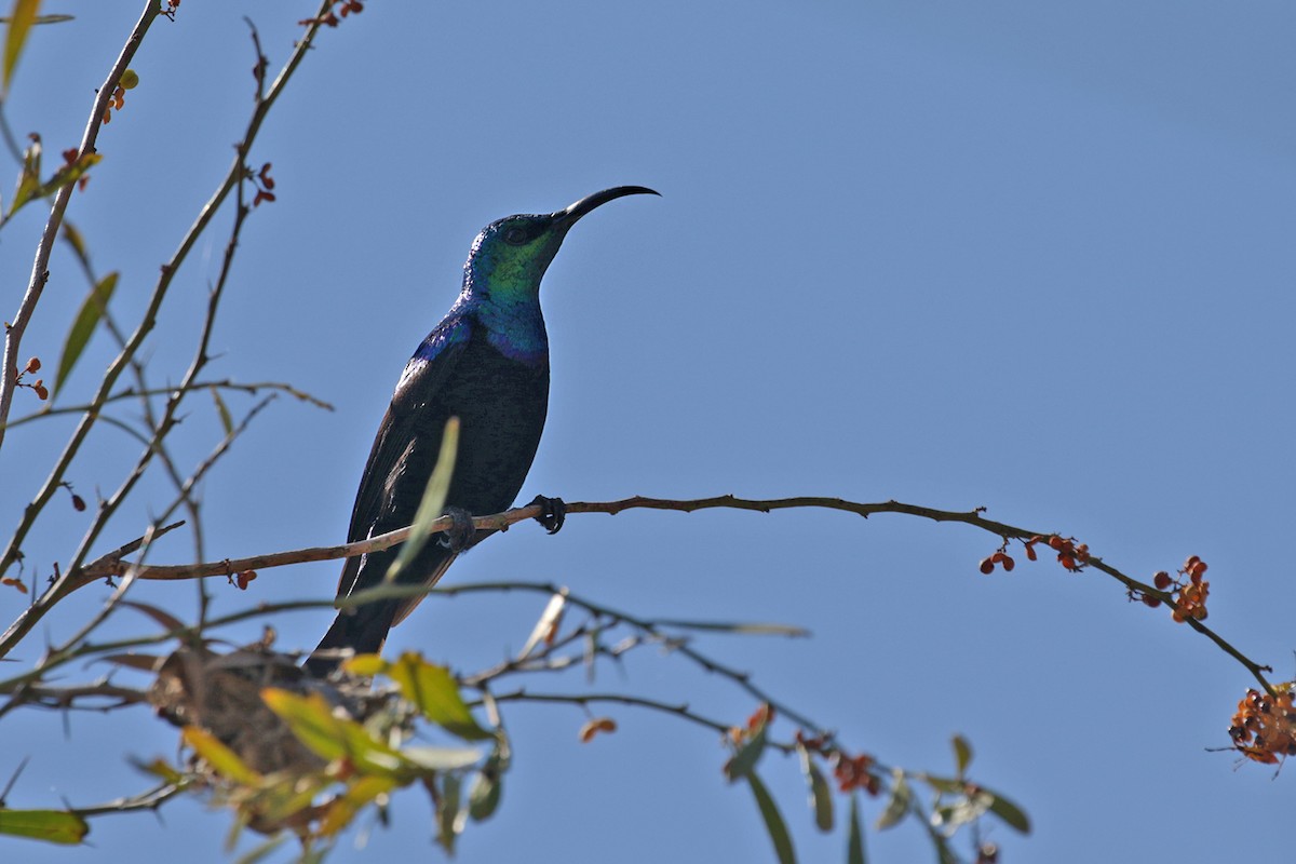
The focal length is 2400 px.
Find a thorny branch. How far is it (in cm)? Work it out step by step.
Location: (635, 504)
Edges: (72, 577), (1261, 667)
Apparent size = √((1261 - 72)² + (667 - 577)²) = 1192 px
True size ≈ 27.0 cm
Depth = focal length · true size / apparent size = 2400 · 27.0 / 1192 = 54.4 cm
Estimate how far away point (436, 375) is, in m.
0.782
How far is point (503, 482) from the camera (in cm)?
78.5
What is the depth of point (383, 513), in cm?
76.4
